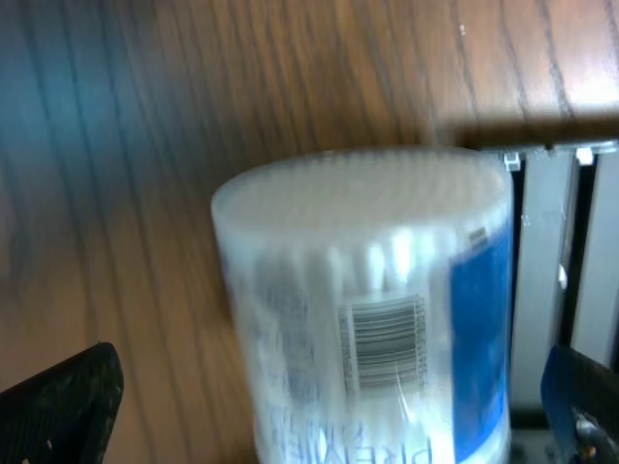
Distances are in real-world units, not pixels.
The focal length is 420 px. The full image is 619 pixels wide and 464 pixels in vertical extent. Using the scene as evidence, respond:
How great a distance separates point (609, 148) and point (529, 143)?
0.02 metres

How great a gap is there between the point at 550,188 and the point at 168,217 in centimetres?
13.3

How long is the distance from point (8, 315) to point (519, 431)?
0.22 metres

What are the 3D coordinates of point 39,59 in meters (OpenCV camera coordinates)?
(-0.092, -0.059, 0.145)

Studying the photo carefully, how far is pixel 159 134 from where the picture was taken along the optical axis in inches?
5.90

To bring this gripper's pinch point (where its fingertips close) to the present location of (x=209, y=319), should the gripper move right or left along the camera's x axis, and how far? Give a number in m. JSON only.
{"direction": "left", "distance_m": 0.046}

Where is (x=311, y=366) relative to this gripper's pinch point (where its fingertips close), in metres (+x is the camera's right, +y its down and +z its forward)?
(-0.004, -0.005, -0.004)

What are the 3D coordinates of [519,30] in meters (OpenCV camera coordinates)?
(0.062, -0.060, 0.120)

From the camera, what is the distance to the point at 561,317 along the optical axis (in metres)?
0.14

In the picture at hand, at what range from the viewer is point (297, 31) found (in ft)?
0.42

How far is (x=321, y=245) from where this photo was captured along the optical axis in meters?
0.08

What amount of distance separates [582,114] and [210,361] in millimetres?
173

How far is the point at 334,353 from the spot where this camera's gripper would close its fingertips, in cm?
1.1

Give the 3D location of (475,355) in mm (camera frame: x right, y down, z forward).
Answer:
(37, 28, 92)

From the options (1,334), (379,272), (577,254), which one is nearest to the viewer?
(379,272)

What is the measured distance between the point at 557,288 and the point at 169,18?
15.2cm

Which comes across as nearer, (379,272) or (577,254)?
(379,272)

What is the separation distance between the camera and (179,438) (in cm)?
21.6

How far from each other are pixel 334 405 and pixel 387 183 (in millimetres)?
52

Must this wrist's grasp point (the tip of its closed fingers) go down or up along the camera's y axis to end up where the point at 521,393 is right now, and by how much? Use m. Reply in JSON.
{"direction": "down", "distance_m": 0.026}

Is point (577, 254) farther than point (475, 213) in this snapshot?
Yes

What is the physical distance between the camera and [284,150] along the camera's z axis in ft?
0.48

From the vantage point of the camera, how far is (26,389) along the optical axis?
71 mm

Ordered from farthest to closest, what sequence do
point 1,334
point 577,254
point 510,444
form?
point 1,334
point 510,444
point 577,254

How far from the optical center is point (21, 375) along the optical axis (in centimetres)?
21.3

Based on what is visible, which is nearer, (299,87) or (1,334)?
(299,87)

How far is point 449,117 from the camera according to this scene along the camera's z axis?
0.436 feet
